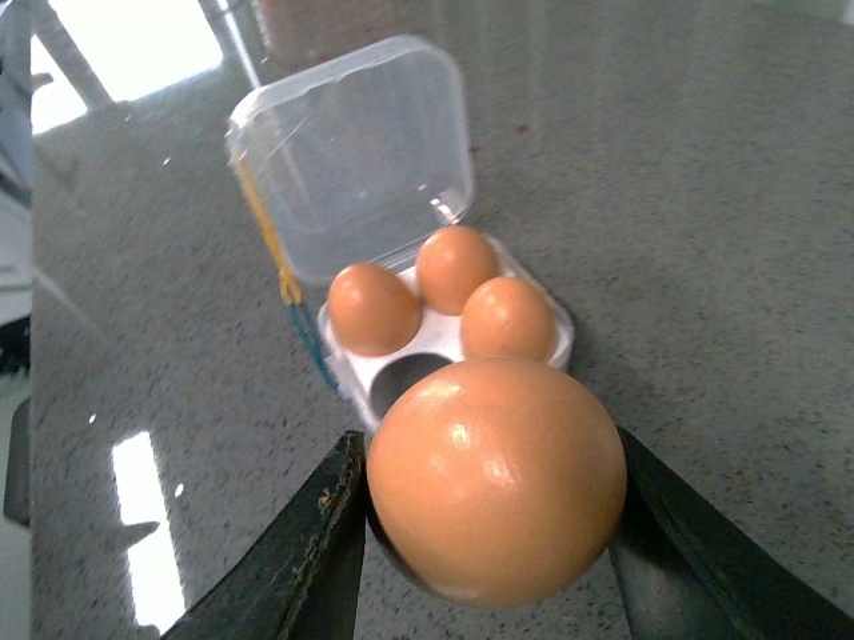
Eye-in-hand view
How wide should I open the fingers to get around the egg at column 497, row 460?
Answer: My estimate is 4.0 centimeters.
